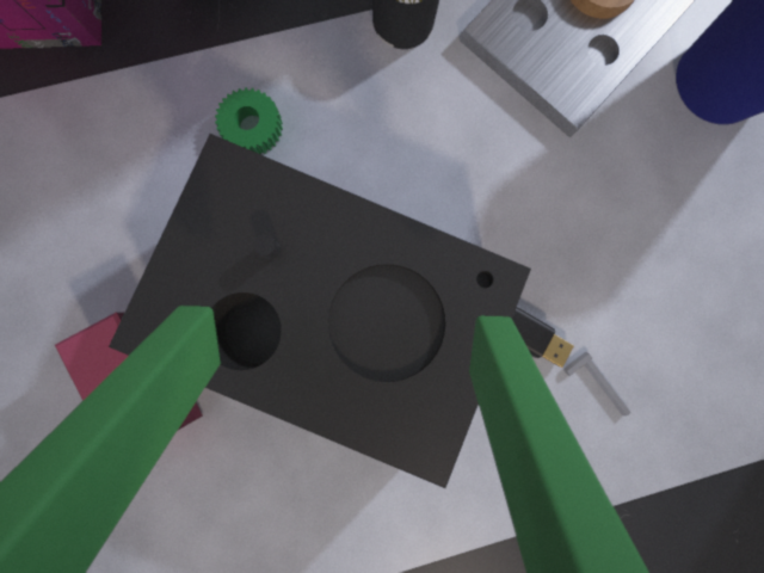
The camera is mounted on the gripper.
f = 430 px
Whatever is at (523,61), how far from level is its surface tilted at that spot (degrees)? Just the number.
0
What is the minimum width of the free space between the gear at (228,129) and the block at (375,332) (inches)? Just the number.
0.5
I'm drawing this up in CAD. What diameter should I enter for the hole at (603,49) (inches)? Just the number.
0.6
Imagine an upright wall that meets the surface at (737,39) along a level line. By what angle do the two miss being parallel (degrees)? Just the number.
7
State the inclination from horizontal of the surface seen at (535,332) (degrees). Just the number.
0
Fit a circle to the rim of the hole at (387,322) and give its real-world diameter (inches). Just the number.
1.7
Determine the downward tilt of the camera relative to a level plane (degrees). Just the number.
85
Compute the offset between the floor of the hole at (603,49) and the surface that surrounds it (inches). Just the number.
0.2
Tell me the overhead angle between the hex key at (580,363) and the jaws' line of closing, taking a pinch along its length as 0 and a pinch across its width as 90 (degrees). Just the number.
52
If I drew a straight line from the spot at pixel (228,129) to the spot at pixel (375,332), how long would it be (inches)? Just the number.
4.9
